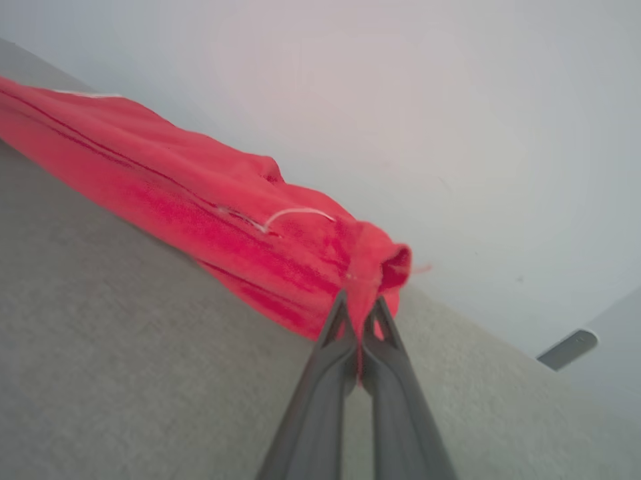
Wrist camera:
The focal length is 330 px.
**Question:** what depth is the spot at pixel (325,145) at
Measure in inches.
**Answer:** Approximately 16.4 inches.

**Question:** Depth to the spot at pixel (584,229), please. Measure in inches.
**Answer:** Approximately 12.4 inches.

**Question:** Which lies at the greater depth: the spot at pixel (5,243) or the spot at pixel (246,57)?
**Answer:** The spot at pixel (246,57).

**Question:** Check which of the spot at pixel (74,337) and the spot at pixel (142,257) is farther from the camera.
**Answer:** The spot at pixel (142,257).

